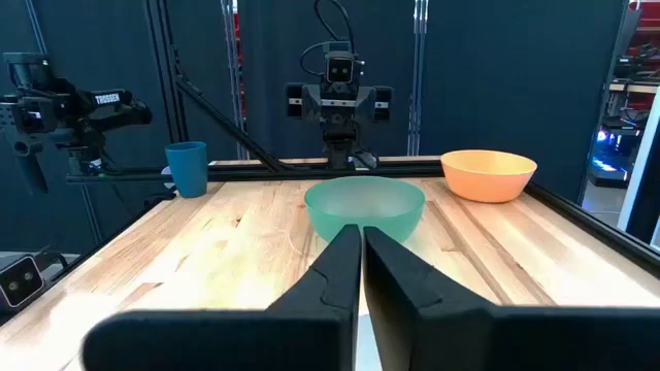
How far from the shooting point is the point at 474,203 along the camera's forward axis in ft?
2.012

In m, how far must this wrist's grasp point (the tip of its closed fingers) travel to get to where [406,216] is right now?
0.342

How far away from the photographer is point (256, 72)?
128.8 centimetres

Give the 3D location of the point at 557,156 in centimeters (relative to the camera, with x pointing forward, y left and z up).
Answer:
(141.6, -97.5, 12.8)

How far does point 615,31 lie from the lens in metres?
1.274

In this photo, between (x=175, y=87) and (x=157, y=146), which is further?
(x=157, y=146)

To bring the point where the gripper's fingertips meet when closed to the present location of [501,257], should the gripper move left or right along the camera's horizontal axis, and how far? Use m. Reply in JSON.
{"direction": "right", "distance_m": 0.216}

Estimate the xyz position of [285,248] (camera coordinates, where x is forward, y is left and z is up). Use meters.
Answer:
(0.478, 0.063, -0.090)

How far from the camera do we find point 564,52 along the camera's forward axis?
128.9 centimetres

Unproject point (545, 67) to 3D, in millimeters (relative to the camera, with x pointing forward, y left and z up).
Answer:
(1305, -850, 468)

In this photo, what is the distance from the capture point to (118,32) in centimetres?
126.2

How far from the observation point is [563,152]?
1411mm

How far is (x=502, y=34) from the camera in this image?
1.269 m

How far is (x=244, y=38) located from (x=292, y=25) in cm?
18.6

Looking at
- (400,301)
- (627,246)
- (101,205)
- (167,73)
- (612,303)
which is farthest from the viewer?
(101,205)

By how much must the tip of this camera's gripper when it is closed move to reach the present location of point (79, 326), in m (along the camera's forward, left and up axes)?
(0.230, 0.267, -0.125)

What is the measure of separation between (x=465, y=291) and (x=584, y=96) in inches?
65.78

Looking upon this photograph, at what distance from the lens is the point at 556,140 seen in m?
1.395

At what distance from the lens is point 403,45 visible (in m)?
1.277

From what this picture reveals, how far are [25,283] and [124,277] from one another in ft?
0.308

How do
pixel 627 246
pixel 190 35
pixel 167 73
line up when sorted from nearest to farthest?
pixel 627 246 → pixel 167 73 → pixel 190 35

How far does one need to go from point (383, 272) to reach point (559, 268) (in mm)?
435

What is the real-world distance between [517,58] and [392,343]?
1514 millimetres

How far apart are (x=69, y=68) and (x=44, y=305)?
4.312ft

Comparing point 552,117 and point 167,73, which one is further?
point 552,117

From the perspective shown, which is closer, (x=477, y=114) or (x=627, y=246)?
(x=627, y=246)

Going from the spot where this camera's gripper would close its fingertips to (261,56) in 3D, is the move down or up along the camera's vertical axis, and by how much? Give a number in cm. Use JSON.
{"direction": "up", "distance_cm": 51.4}
